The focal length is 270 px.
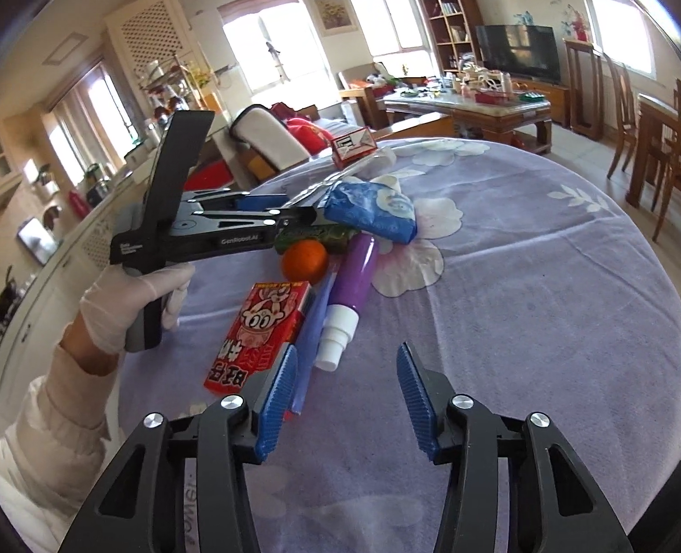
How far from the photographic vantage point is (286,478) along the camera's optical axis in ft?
0.357

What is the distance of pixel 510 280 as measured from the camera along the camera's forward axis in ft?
0.508

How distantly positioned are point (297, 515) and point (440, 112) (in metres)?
2.171

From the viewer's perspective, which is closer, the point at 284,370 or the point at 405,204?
the point at 284,370

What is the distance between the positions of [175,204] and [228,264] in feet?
0.452

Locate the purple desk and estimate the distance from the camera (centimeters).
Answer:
(540, 300), 13.8 centimeters

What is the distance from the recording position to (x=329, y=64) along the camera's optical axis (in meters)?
2.632

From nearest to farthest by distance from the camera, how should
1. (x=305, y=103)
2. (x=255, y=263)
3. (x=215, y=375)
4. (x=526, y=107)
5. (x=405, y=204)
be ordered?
(x=215, y=375), (x=405, y=204), (x=255, y=263), (x=526, y=107), (x=305, y=103)

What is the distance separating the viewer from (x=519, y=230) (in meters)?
0.185

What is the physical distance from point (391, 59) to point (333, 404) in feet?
13.760

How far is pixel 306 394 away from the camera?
144 mm

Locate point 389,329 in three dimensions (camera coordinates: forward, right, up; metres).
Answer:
(0.159, 0.030, -0.032)

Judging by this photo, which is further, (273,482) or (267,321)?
(267,321)

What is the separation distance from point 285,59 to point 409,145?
129.72 inches

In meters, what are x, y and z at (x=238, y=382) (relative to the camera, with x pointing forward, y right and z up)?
(0.136, -0.058, -0.059)

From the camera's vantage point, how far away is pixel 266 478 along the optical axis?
110 millimetres

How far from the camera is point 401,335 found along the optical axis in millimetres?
153

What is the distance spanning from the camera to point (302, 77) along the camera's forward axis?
2653mm
